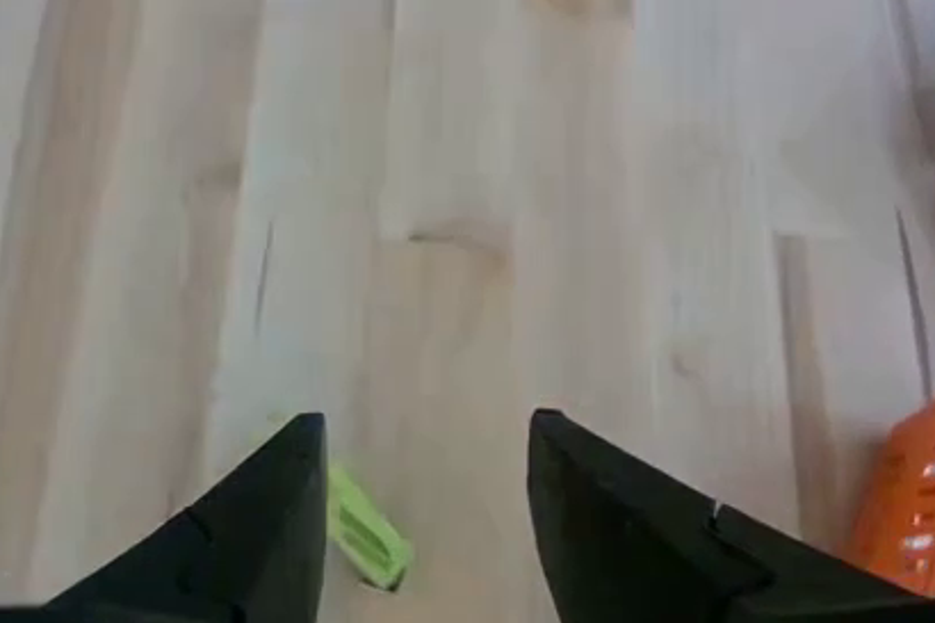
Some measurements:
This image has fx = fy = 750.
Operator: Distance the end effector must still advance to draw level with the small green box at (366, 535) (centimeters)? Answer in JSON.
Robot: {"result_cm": 6.2}
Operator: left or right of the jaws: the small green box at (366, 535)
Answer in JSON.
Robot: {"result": "left"}
